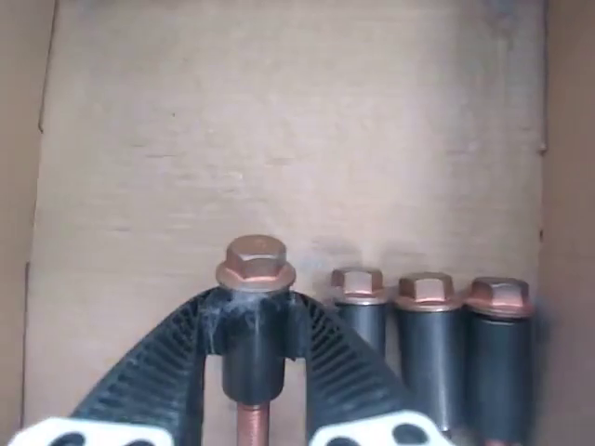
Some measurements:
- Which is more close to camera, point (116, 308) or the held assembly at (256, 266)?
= held assembly at (256, 266)
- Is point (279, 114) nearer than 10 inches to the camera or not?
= Yep
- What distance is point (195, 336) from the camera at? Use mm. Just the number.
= 102
